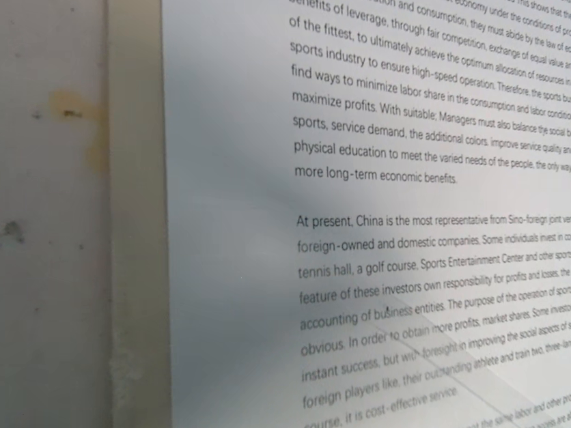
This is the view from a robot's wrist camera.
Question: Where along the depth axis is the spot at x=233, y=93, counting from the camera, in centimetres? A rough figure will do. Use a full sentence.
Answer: The spot at x=233, y=93 has a depth from the camera of 12 cm.

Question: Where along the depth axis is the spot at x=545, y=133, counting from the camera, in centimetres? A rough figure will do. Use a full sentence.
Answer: The spot at x=545, y=133 has a depth from the camera of 17 cm.

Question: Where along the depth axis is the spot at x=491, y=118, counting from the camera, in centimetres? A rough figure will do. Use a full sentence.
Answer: The spot at x=491, y=118 has a depth from the camera of 16 cm.

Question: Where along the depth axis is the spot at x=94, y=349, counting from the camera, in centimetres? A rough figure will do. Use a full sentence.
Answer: The spot at x=94, y=349 has a depth from the camera of 10 cm.

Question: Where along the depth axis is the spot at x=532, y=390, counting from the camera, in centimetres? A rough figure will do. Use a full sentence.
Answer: The spot at x=532, y=390 has a depth from the camera of 16 cm.

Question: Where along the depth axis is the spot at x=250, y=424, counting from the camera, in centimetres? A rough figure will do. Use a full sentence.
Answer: The spot at x=250, y=424 has a depth from the camera of 12 cm.

